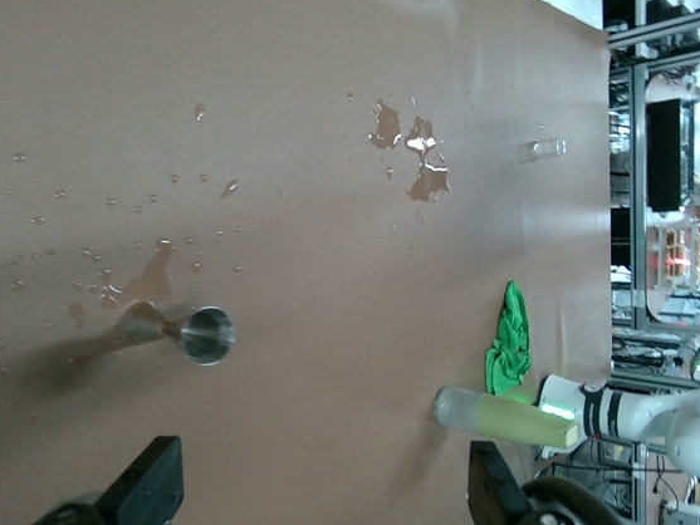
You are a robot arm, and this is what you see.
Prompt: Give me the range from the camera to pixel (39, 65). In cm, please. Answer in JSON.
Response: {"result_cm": 40.6}

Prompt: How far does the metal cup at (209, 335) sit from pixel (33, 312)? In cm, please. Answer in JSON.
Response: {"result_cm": 14.9}

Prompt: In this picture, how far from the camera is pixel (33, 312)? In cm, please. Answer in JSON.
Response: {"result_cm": 40.4}

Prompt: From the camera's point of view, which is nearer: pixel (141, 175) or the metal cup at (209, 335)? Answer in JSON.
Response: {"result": "metal cup at (209, 335)"}

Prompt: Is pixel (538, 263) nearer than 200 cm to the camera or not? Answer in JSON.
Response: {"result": true}

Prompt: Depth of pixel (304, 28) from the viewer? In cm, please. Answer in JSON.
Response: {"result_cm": 62.2}

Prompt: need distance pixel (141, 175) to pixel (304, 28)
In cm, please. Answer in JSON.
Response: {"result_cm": 29.7}

